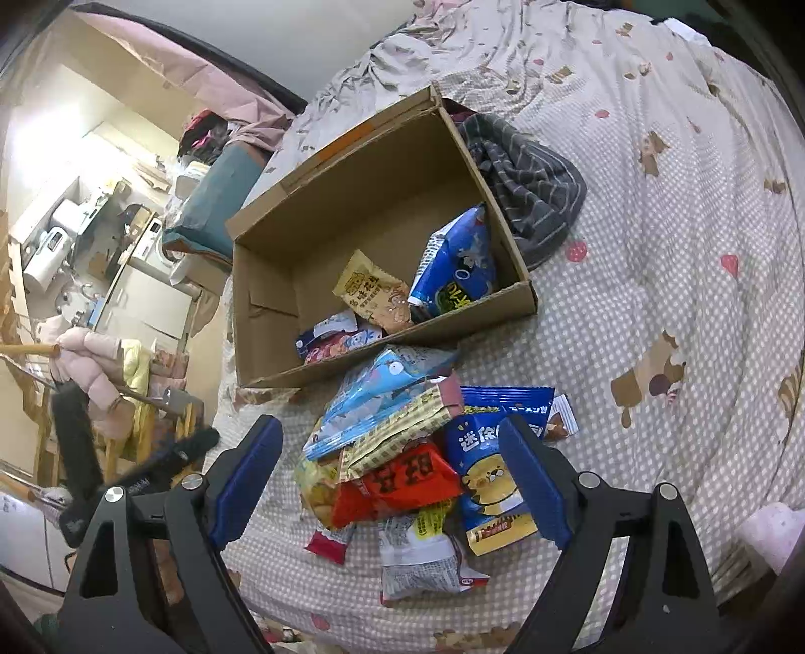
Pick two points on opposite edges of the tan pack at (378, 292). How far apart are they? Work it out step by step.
Real span ≈ 5.2 cm
Edges: (362, 317), (391, 275)
Apparent span = √((391 − 362)² + (317 − 275)²) = 51 px
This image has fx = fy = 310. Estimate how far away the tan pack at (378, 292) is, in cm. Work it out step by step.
Depth = focal length × real span ÷ apparent span = 310 × 5.2 ÷ 51 = 31.6 cm
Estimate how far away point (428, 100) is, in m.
0.341
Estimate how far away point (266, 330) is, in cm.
34.7
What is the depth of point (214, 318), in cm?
203.2
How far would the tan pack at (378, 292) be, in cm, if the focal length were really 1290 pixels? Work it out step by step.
Depth = focal length × real span ÷ apparent span = 1290 × 5.2 ÷ 51 = 131.5 cm
